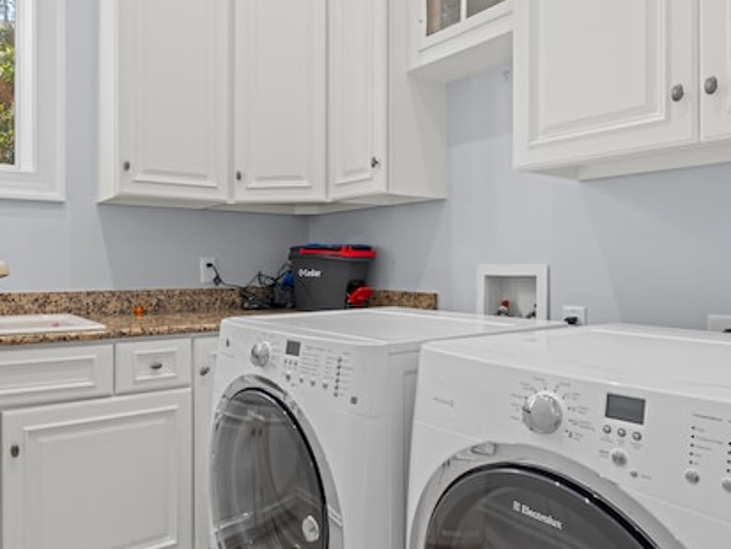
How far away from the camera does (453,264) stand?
2.30 metres

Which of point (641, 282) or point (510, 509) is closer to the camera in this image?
point (510, 509)

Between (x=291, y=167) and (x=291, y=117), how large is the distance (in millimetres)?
208

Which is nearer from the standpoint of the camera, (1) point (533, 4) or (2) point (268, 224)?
(1) point (533, 4)

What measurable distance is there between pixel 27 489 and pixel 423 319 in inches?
50.5

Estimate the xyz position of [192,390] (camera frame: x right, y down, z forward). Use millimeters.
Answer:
(-608, 403, 2051)

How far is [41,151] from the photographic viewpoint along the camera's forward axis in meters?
2.30

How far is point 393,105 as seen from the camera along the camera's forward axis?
7.25 feet

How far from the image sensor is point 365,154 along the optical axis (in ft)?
7.51

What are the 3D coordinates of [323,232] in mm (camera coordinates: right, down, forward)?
(-218, -210, 2968)

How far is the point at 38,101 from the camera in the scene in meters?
2.29

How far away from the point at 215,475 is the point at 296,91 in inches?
61.5

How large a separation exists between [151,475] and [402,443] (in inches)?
44.0

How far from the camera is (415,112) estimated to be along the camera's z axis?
7.43 feet

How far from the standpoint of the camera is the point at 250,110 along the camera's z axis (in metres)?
2.48

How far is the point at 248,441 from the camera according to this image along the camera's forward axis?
5.19 ft

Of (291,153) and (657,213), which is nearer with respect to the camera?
(657,213)

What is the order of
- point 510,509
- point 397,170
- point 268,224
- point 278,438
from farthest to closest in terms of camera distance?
1. point 268,224
2. point 397,170
3. point 278,438
4. point 510,509

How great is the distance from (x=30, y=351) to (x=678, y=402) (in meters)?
1.66

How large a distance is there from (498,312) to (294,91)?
1218 mm

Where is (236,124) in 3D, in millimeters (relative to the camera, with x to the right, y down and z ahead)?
(-549, -633, 2466)

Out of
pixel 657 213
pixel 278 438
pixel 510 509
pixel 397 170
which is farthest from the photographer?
pixel 397 170

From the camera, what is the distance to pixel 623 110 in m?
1.42
